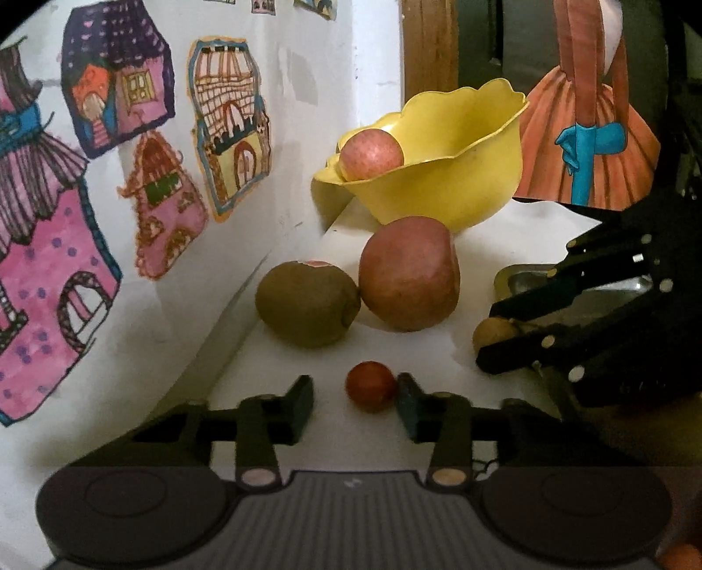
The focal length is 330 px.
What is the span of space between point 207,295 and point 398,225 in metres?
0.113

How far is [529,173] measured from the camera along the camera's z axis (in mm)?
640

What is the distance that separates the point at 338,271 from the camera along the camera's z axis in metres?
0.193

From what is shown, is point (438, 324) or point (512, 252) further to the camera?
point (512, 252)

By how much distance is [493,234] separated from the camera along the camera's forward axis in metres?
0.324

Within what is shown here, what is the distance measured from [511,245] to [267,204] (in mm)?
242

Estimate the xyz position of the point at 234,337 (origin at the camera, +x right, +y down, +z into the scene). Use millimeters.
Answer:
(-73, 21, 191)

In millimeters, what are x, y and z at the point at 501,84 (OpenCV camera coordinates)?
(153, -226, 253)

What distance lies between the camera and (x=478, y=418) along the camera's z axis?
8.9 centimetres

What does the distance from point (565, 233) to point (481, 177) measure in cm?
19.0

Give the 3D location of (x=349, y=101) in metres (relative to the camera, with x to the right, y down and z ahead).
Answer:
(-0.004, -0.271, 0.376)

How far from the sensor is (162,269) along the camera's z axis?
0.391 feet

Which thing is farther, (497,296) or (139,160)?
(497,296)

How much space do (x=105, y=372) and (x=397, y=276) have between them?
0.482 feet

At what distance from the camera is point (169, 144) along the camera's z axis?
11.2 centimetres

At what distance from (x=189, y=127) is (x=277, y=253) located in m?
0.130

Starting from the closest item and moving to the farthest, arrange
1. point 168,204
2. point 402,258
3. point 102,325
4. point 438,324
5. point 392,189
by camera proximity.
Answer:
point 102,325 → point 168,204 → point 402,258 → point 438,324 → point 392,189

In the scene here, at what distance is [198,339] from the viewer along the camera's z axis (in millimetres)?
149

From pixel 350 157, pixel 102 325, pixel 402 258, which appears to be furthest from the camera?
pixel 350 157

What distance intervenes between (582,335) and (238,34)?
24.1 centimetres

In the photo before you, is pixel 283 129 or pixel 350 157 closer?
pixel 283 129

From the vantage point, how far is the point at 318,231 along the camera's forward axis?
0.317m

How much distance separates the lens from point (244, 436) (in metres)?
0.078
